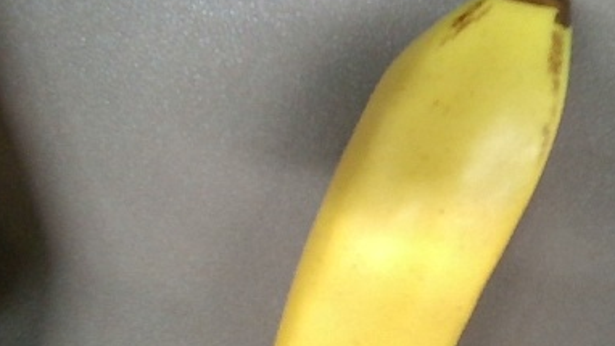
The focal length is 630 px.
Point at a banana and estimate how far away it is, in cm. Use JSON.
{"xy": [443, 160], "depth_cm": 10.7}
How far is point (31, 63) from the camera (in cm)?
14.3
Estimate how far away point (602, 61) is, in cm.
13.3
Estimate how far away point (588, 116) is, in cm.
13.7
